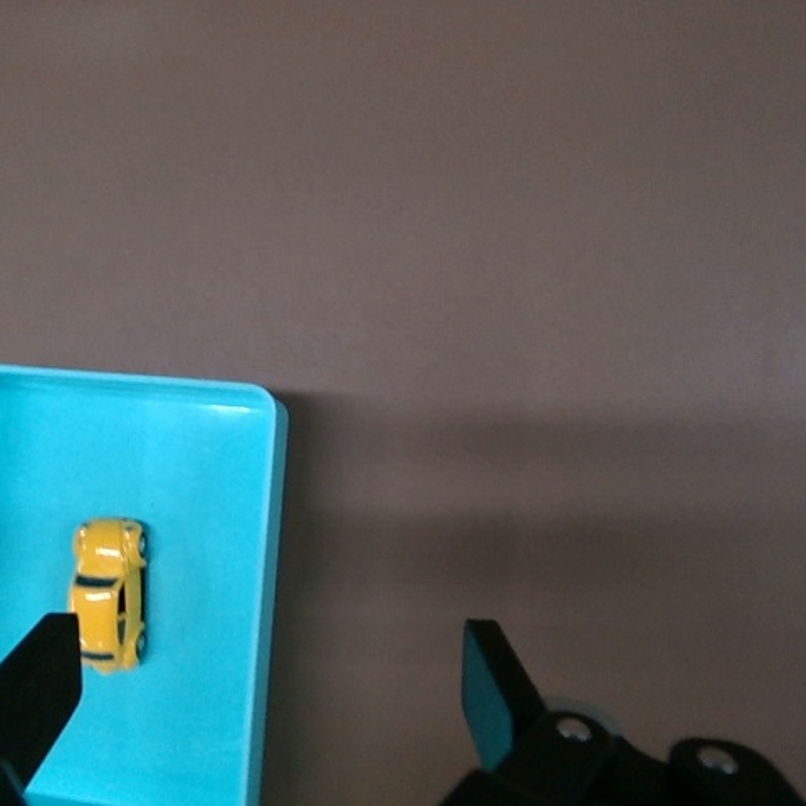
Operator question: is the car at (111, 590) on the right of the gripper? Nope
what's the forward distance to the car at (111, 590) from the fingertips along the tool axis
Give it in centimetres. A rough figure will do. ~25 cm
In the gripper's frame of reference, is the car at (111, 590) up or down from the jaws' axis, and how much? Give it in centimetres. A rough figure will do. 8 cm down
